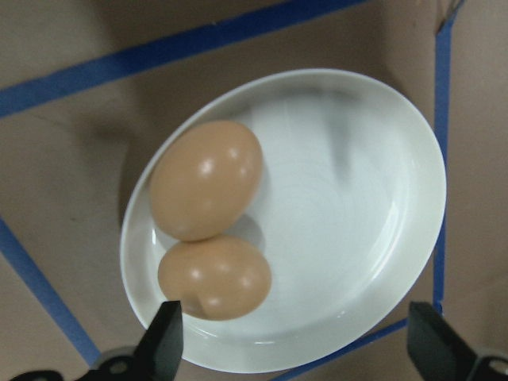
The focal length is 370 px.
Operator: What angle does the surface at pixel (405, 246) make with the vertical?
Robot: 66 degrees
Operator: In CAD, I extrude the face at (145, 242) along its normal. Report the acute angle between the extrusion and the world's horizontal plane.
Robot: 66 degrees
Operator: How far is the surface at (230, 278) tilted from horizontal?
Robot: 26 degrees
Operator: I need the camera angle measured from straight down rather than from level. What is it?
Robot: 31 degrees
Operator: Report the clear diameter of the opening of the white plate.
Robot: 17.9 centimeters
